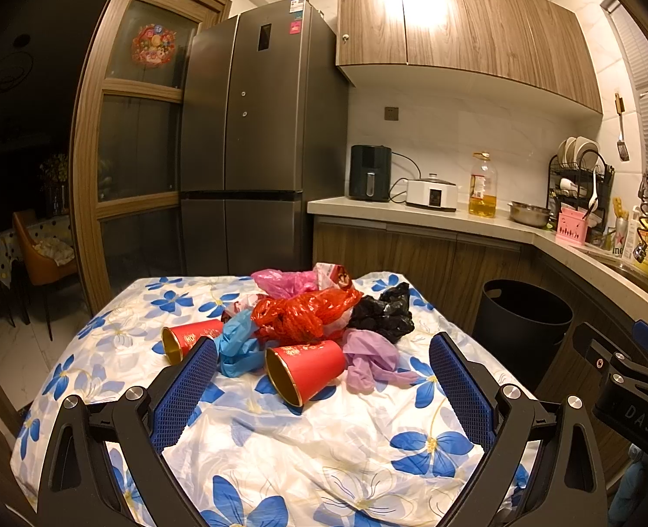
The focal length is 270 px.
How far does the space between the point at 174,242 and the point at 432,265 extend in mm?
1361

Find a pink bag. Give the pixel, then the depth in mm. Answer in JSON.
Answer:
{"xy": [286, 280], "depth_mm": 408}

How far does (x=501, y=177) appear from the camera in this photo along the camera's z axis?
49.16 inches

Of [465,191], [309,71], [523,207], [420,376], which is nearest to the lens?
[420,376]

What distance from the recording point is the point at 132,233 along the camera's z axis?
106.4cm

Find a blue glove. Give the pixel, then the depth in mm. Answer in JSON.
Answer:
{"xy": [240, 345], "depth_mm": 310}

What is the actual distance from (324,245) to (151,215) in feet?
3.041

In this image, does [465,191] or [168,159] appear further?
[465,191]

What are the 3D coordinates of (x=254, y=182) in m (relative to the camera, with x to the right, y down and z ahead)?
(-0.291, -0.341, 1.047)

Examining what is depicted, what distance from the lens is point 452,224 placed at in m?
0.936

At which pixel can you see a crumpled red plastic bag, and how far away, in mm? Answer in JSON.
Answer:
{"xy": [303, 311], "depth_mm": 329}

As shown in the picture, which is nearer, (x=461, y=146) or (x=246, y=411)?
(x=246, y=411)

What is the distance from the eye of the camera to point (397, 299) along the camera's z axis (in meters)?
0.455

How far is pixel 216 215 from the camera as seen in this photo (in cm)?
116.8

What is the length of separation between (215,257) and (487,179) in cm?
143.8

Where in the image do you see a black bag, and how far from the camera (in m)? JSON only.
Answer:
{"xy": [383, 311], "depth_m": 0.379}

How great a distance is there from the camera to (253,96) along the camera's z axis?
0.931m

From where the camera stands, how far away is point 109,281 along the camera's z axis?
0.956 meters

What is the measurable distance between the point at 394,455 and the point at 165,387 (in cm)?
26.5

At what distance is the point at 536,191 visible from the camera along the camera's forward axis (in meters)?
1.180

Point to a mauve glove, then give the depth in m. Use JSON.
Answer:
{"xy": [367, 357], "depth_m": 0.344}

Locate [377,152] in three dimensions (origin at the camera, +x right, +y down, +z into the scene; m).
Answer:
(0.278, -0.584, 1.283)

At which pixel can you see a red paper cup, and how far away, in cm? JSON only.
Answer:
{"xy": [309, 366], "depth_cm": 29.1}
